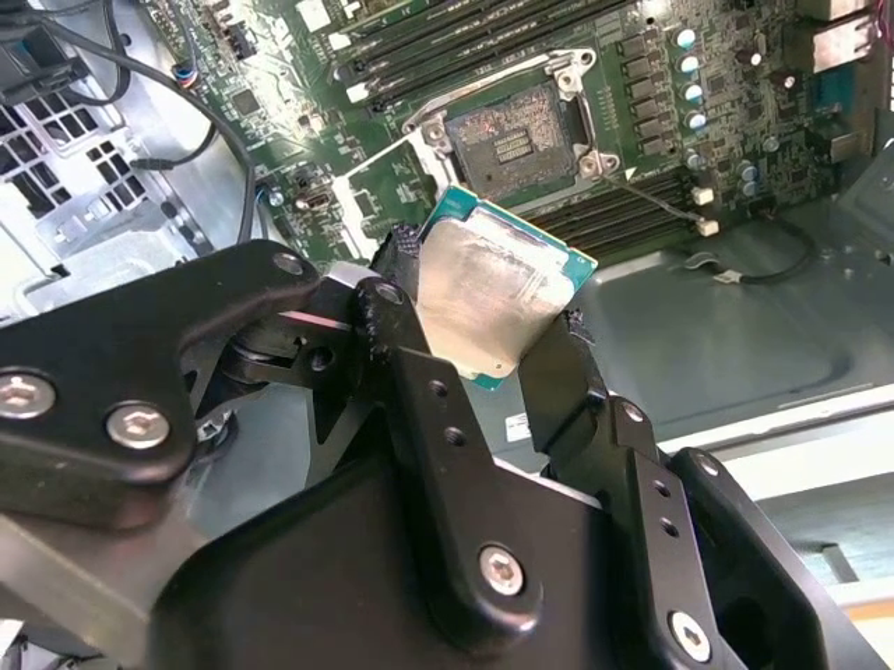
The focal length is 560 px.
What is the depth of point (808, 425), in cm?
20.6
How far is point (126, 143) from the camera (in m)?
0.31
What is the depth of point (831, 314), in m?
0.24
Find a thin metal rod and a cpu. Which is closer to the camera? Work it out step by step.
Thin metal rod: at (662, 205), depth ≈ 31.1 cm
Cpu: at (489, 299), depth ≈ 14.6 cm
Compare the depths: 14.6 < 31.1
Closer: cpu
